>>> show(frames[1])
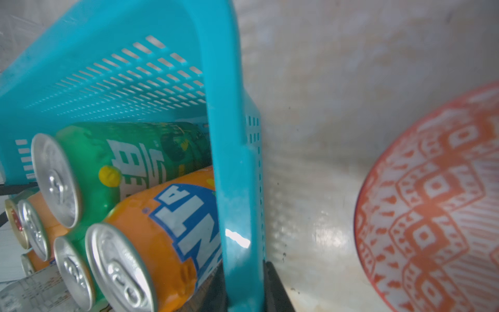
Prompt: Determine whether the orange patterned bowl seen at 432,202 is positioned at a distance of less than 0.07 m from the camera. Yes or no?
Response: no

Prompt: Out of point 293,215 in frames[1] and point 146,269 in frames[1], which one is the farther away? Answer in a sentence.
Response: Point 293,215 in frames[1] is more distant.

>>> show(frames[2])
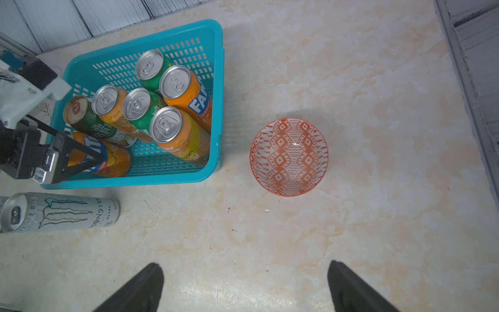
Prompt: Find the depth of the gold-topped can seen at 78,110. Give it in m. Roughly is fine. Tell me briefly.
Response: 0.31 m.

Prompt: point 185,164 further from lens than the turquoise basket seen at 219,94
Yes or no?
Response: yes

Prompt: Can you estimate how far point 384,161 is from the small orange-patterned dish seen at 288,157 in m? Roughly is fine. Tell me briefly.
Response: Estimated: 0.15 m.

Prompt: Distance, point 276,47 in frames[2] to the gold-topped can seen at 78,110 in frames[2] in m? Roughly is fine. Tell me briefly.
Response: Approximately 0.39 m.

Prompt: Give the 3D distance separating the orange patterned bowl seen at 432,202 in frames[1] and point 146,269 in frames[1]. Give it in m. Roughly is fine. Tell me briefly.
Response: About 0.16 m.

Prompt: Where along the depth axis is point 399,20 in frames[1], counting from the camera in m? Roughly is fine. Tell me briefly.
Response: Depth: 0.10 m.

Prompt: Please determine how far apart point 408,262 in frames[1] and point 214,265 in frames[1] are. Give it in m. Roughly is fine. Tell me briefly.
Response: Roughly 0.12 m in a straight line.

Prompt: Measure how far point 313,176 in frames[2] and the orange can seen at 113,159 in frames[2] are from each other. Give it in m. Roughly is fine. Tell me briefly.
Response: Best guess: 0.38 m.

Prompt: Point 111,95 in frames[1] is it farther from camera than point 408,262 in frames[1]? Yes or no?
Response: yes

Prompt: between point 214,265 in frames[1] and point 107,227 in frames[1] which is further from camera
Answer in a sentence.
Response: It's point 214,265 in frames[1].

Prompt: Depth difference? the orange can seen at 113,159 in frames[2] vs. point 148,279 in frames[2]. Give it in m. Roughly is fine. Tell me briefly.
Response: Looks like 0.27 m.

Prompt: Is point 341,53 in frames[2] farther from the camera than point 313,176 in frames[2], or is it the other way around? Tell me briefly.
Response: Point 341,53 in frames[2], I'd say.

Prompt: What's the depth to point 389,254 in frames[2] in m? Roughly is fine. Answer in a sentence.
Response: It's roughly 0.25 m from the lens.

